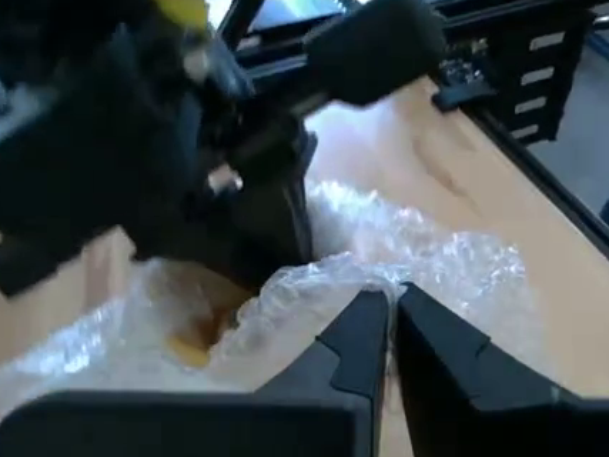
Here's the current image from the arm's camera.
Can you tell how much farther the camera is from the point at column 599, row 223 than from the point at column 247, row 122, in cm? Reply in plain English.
The point at column 599, row 223 sits 13.2 cm further back.

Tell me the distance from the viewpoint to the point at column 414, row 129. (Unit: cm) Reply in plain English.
The camera is 40.1 cm from the point at column 414, row 129.

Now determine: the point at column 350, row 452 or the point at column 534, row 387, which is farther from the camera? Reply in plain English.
Probably the point at column 534, row 387.

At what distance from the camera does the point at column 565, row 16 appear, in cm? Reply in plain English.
53.1 cm.

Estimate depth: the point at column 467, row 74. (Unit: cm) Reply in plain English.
44.4 cm from the camera.

